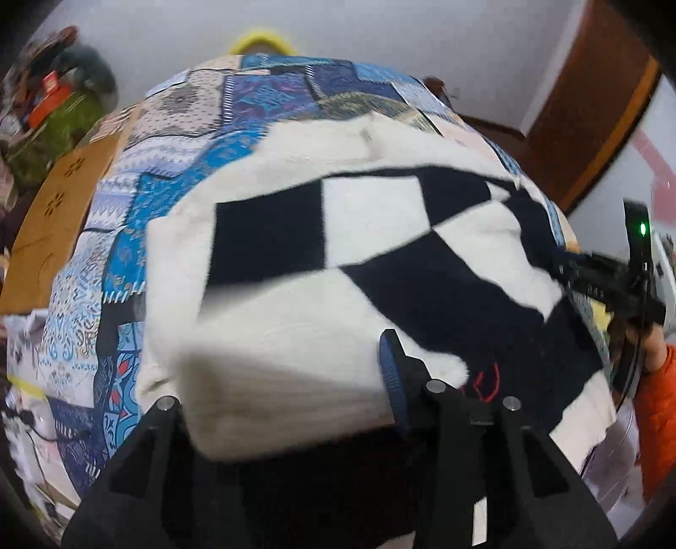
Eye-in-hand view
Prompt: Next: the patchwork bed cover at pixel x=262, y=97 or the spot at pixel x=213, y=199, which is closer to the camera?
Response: the spot at pixel x=213, y=199

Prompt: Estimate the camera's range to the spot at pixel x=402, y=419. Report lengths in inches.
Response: ~2.8 inches

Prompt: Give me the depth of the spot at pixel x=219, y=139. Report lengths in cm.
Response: ~34.3 centimetres

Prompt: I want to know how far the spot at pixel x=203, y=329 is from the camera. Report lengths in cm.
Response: ~15.9 centimetres

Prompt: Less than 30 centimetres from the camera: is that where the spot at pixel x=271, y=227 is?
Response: yes

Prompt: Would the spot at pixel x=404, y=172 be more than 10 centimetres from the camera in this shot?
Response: yes

